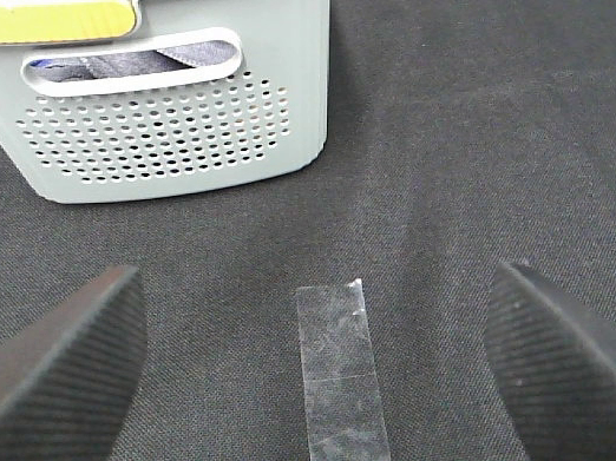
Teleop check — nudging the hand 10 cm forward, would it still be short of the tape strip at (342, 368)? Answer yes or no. yes
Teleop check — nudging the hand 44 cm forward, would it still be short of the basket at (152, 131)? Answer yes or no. no
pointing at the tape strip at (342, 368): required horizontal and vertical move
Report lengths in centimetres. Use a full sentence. For a straight-on approach to the tape strip at (342, 368), shift the end effector 1.9 cm to the right and 17.6 cm down.
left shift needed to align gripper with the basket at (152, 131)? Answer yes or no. yes
